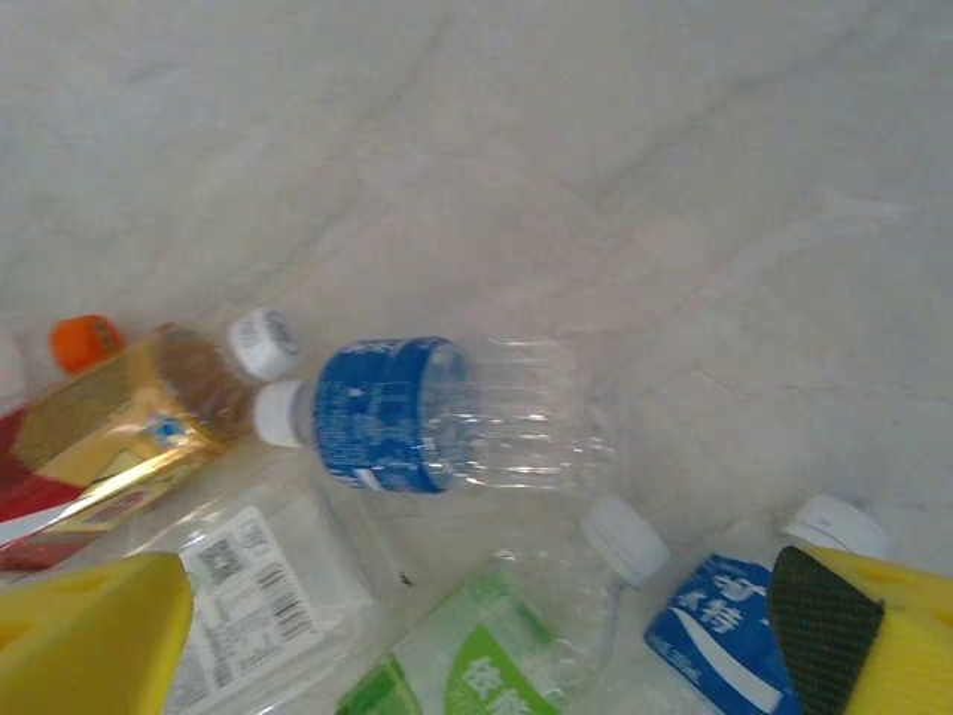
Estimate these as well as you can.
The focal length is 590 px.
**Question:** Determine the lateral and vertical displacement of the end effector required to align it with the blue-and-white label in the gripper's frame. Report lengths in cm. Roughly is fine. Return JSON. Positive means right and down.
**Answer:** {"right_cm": 8, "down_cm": 9}

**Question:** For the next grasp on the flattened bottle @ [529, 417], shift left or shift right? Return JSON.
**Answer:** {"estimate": "right"}

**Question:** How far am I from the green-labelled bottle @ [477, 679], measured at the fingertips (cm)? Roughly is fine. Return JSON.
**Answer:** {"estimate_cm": 14}

